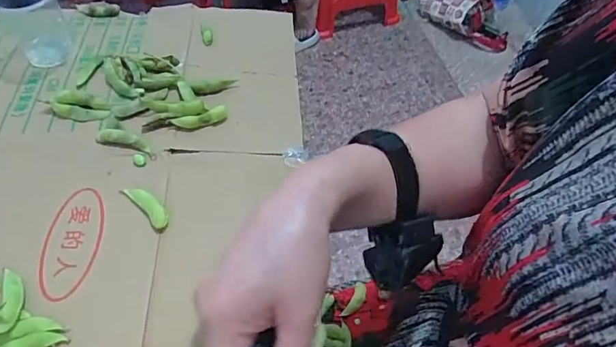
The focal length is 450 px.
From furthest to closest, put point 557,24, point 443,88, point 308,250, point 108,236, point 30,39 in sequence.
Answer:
point 443,88 → point 30,39 → point 108,236 → point 557,24 → point 308,250

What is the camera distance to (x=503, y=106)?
13.17 inches

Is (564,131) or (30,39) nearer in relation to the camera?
(564,131)

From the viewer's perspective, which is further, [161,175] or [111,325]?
[161,175]

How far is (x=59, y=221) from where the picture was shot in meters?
0.341

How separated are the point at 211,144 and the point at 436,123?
190 mm

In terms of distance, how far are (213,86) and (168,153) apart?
91 mm

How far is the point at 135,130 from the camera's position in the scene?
15.51 inches

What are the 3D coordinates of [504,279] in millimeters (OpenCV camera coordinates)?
(116, 63, 275)

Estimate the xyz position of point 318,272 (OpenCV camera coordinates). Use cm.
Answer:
(0.5, 5.3, 24.4)

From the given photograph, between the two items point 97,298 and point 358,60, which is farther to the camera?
point 358,60

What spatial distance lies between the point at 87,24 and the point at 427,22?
145.5 centimetres

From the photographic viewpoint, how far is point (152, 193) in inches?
13.93

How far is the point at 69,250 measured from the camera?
1.069 feet

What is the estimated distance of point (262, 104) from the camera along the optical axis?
1.465ft

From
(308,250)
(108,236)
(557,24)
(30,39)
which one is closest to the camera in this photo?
(308,250)

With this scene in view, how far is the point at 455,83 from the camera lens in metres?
1.558

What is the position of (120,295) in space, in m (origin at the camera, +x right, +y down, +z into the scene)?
(-0.131, 0.085, 0.306)

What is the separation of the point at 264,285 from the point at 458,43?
163.4 cm

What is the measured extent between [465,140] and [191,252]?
21.9 centimetres

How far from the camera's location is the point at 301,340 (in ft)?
0.783

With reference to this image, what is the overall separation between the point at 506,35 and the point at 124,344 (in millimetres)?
1709

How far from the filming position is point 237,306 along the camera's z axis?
0.231 m
